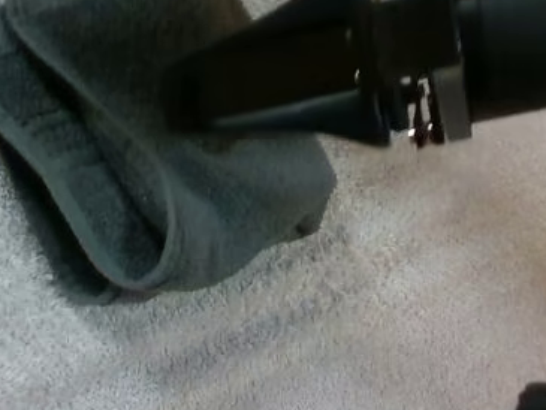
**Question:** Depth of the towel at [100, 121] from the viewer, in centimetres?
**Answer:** 35.3 centimetres

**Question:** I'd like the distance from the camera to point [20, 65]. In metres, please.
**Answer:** 0.356 metres

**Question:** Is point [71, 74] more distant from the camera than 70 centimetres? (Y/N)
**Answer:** N

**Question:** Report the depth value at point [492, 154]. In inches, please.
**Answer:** 22.5 inches

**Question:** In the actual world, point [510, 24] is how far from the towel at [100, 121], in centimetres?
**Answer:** 16.9 centimetres

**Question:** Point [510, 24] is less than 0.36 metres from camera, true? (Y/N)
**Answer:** Y

